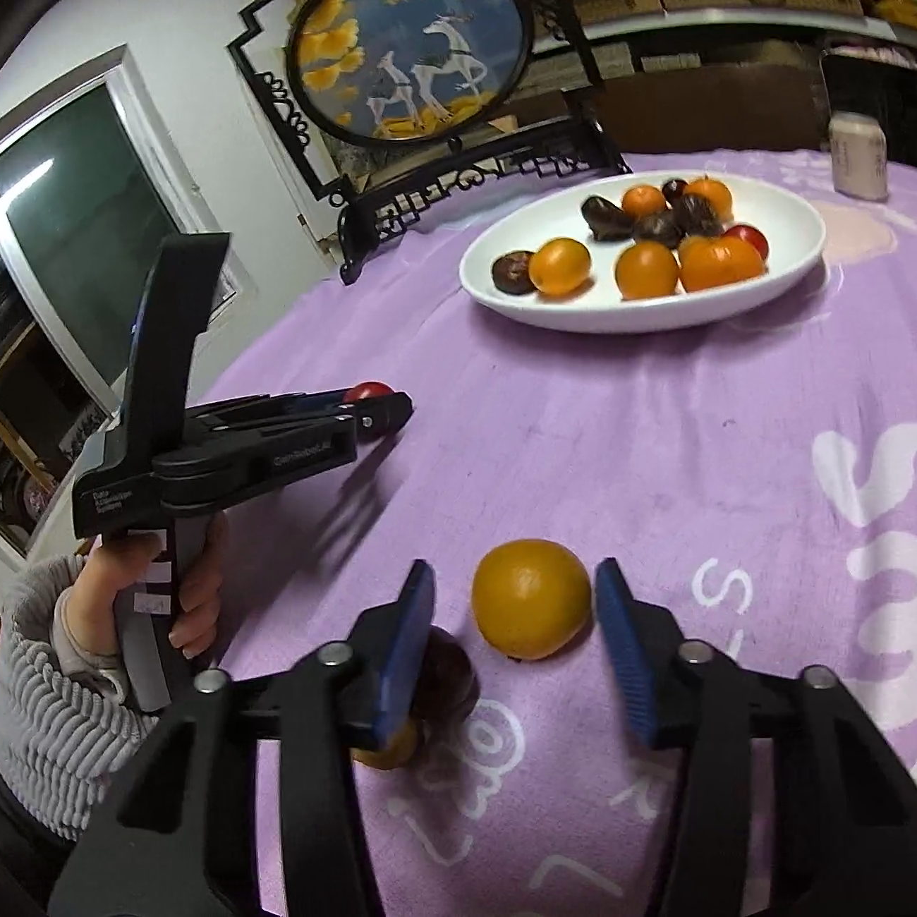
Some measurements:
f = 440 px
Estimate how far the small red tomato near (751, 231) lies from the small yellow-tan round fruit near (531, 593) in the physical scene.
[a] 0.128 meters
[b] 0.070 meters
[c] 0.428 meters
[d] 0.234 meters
[d] 0.234 meters
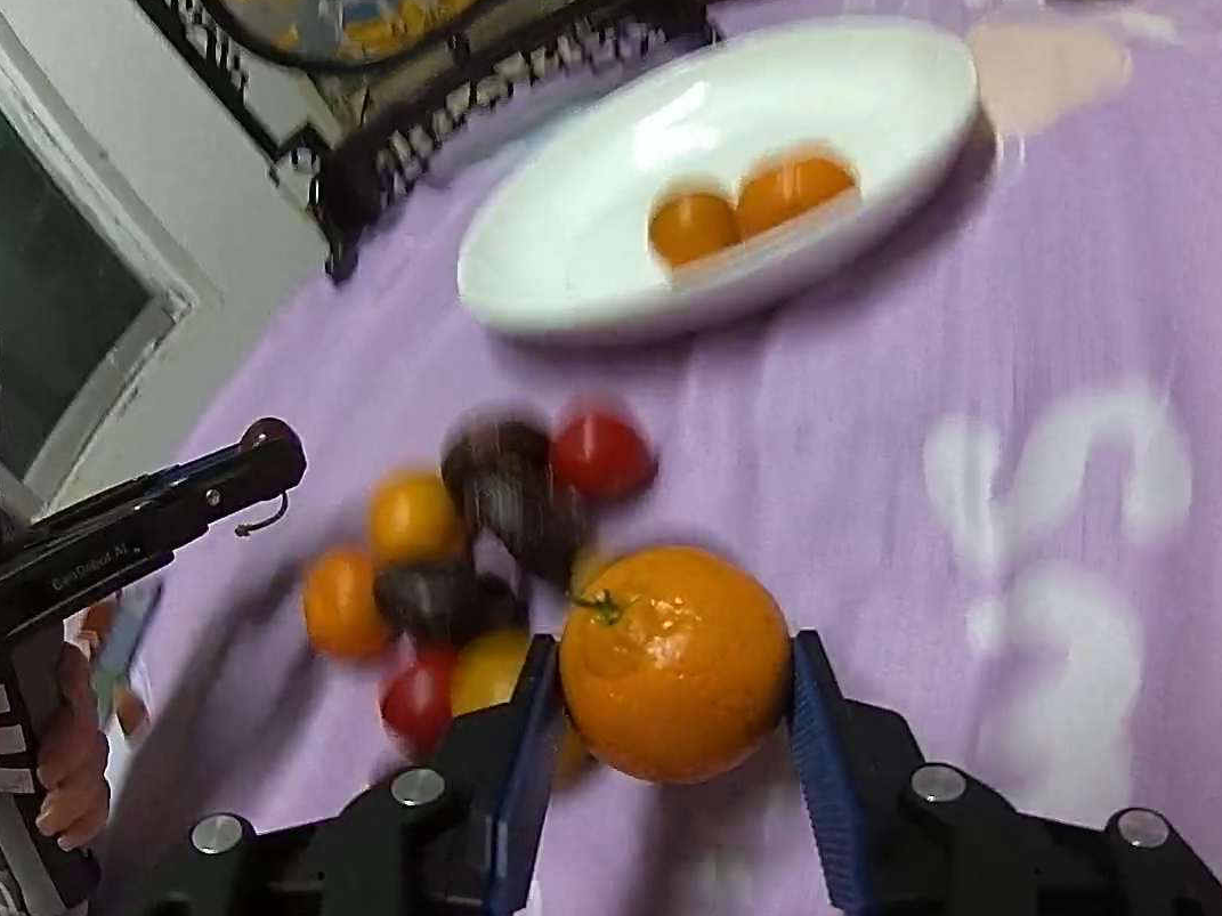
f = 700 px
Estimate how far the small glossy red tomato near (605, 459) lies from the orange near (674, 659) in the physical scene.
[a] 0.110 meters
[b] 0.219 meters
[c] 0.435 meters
[a] 0.110 meters
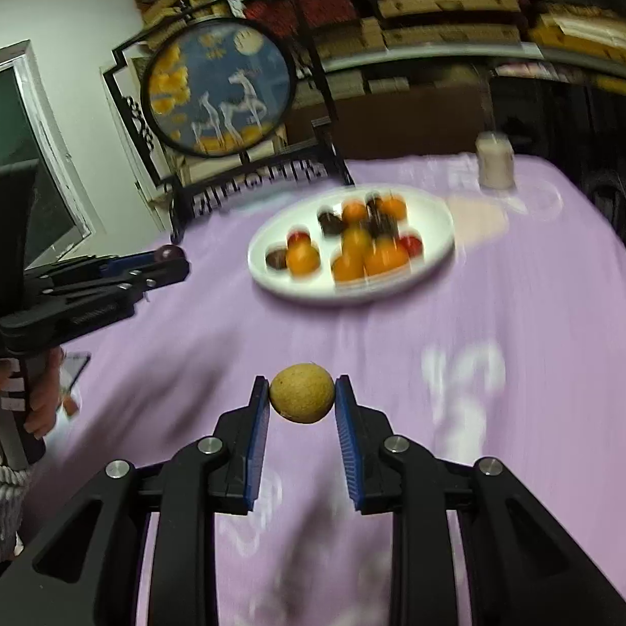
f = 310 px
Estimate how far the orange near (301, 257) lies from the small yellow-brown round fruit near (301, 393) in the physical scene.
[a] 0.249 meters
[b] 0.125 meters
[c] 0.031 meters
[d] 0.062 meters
[a] 0.249 meters
